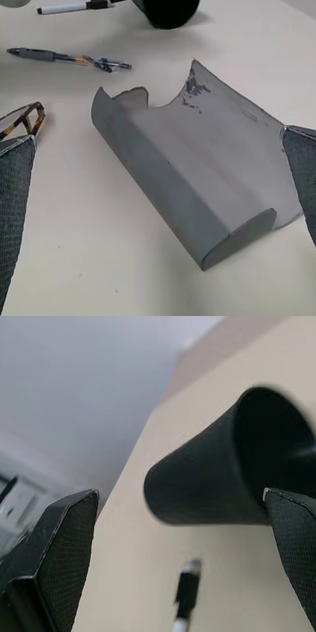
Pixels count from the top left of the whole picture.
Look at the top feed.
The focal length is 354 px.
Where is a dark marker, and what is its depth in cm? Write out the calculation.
Position in the image: (66, 56)
Edges: (8, 49), (131, 69)
Apparent span = sqrt((131 - 8)^2 + (69 - 49)^2) = 125 px
True span: about 13.6 cm
Distance from the camera = focal length * true span / apparent span = 354 * 13.6 / 125 = 38.5 cm
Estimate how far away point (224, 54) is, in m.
0.419
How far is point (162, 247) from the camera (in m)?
0.213
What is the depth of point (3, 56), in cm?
38.3
